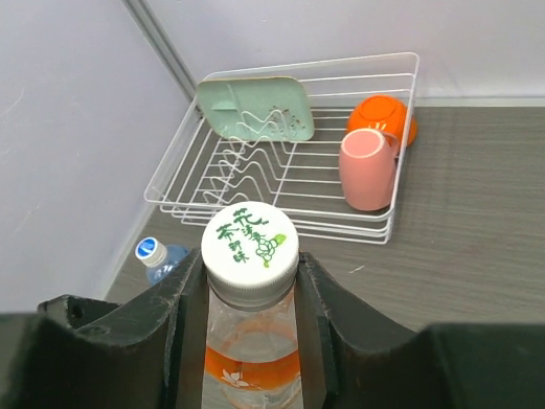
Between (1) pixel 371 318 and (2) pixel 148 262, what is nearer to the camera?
(1) pixel 371 318

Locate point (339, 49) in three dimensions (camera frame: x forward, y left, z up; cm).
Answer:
(73.9, -11.9, 27.6)

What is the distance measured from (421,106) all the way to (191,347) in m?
0.723

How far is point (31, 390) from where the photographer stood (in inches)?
1.45

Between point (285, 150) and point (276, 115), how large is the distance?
0.212ft

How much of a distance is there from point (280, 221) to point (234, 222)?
1.5cm

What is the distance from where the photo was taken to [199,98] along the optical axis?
2.538ft

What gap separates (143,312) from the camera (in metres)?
0.087

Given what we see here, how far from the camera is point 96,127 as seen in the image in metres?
0.759

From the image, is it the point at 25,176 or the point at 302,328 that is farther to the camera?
the point at 25,176

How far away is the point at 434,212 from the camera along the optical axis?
60.5 centimetres

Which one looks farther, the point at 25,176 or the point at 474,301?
the point at 25,176

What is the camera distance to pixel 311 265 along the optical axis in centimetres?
12.8

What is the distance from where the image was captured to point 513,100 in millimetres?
672

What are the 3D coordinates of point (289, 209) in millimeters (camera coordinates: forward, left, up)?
(650, -26, -8)

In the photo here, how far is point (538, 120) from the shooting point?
0.632 m

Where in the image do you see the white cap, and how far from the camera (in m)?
(250, 241), 0.126 m

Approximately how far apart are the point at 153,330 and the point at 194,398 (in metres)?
0.043

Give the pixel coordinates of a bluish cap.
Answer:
(149, 248)
